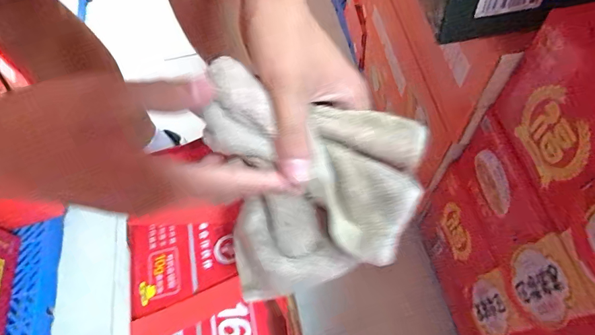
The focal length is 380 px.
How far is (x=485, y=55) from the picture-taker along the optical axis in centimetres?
37.1

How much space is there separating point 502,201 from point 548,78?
14.6 centimetres

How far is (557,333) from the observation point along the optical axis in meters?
0.352

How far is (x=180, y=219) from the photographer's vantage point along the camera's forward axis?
0.384 m

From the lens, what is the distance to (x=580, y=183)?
29.3cm

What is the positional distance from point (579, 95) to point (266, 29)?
242mm

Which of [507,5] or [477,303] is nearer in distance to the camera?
[507,5]

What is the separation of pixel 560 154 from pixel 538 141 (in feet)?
0.087

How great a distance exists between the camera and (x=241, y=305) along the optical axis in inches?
13.36

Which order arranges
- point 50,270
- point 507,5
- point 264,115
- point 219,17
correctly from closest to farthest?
point 264,115, point 507,5, point 219,17, point 50,270

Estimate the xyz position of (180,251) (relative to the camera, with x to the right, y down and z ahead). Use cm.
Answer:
(-11.5, 8.3, 37.1)

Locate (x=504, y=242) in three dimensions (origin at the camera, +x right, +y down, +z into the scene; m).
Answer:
(0.229, 0.083, 0.417)

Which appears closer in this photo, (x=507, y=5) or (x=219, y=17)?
(x=507, y=5)

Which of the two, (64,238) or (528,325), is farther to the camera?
(64,238)

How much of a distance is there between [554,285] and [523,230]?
5.6 cm

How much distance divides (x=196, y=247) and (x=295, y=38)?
0.233 metres

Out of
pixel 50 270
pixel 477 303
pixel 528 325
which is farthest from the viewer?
pixel 50 270

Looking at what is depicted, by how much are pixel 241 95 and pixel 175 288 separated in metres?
0.212

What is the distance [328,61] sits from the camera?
9.74 inches

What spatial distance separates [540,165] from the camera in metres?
0.337

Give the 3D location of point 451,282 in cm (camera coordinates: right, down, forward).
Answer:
(24.6, 18.5, 60.5)

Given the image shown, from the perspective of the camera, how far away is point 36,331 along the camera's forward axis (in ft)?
2.353

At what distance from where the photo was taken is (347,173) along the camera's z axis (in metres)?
0.224
